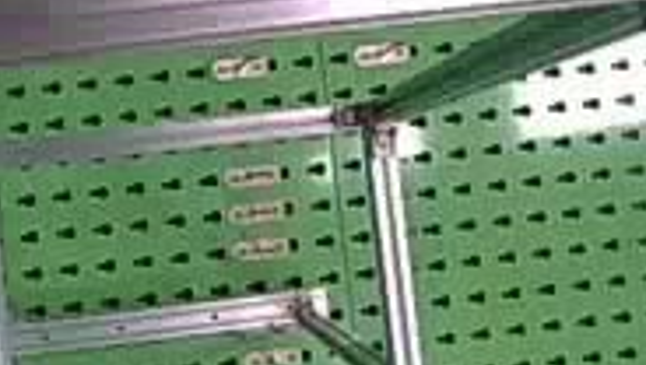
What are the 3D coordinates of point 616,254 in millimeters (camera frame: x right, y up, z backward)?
(390, -97, -1134)

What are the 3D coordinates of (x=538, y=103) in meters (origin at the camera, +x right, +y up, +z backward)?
(0.290, 0.111, -1.121)

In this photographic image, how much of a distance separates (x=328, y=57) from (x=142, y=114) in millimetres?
268

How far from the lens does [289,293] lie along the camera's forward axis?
1.006 meters

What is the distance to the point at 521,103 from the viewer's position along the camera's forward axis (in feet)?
3.662

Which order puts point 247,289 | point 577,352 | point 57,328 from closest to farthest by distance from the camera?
point 57,328
point 247,289
point 577,352

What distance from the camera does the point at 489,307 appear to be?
3.584 ft

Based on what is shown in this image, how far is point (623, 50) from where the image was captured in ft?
3.776

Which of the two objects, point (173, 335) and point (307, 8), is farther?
point (173, 335)

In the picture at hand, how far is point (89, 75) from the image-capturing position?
3.250 ft

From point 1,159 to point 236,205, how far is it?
1.632 feet

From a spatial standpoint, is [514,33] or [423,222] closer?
[514,33]

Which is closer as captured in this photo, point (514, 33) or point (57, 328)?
point (514, 33)

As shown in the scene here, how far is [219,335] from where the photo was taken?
101.0 centimetres

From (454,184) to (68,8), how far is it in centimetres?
93.1

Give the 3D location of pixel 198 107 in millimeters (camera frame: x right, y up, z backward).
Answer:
(-172, 103, -1023)

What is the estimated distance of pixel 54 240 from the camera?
0.969m

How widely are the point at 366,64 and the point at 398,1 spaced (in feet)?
2.847

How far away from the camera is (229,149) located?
3.366 ft

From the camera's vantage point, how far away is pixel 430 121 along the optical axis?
108.6cm

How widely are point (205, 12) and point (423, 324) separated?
0.917 metres

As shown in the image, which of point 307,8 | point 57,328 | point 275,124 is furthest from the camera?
point 57,328

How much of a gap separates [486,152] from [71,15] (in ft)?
3.126
